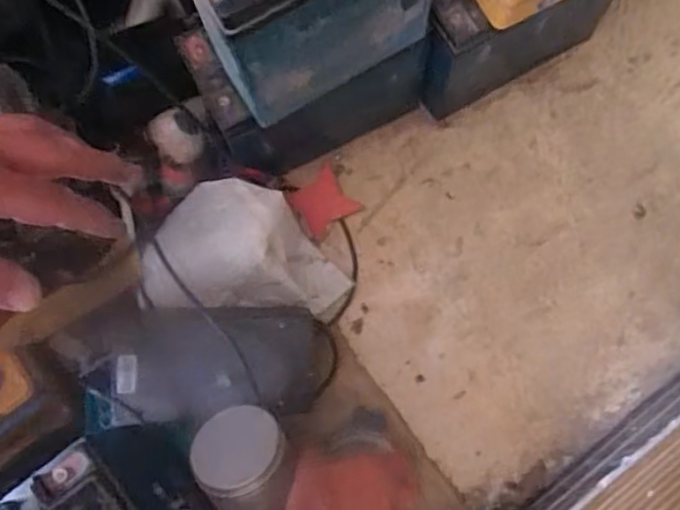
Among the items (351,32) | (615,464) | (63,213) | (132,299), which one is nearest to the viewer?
(63,213)

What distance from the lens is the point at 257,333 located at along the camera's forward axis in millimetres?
610

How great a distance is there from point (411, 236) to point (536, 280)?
5.87 inches

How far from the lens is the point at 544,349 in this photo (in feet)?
2.253

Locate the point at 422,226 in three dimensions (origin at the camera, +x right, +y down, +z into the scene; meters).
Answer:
(0.096, -0.033, 0.723)

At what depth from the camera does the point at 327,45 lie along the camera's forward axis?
19.82 inches

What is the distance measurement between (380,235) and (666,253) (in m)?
0.324

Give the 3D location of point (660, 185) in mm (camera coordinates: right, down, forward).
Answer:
(372, -80, 718)

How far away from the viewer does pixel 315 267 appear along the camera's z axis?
695 millimetres

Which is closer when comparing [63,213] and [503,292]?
[63,213]

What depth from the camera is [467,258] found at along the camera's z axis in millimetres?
712

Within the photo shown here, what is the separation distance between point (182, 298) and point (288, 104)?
222 mm

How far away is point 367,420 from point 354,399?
0.085ft

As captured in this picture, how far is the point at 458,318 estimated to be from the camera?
0.698 meters

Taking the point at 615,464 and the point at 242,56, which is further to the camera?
the point at 615,464

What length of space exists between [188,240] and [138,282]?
67mm

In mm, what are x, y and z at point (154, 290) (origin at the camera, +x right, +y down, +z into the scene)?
(-185, 36, 637)

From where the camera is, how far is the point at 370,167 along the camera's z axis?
29.03 inches

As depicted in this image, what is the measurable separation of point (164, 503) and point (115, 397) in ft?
0.333

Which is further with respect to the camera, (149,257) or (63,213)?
(149,257)

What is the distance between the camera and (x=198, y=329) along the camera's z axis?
601 mm

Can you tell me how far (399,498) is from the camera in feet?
1.721

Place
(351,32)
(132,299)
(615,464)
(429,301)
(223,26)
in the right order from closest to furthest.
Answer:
(223,26) → (351,32) → (615,464) → (132,299) → (429,301)
